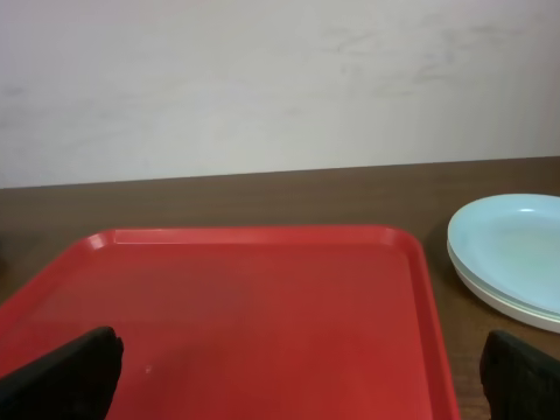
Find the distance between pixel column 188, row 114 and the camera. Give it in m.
Approx. 0.610 meters.
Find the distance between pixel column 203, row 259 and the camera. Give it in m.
Approx. 0.434 meters.
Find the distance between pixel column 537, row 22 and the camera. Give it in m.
Approx. 0.467 meters.
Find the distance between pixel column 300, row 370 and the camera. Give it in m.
Approx. 0.286 meters.
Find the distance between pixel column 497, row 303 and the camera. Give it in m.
Approx. 0.299 meters.
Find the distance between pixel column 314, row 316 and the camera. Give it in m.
Approx. 0.333 meters.
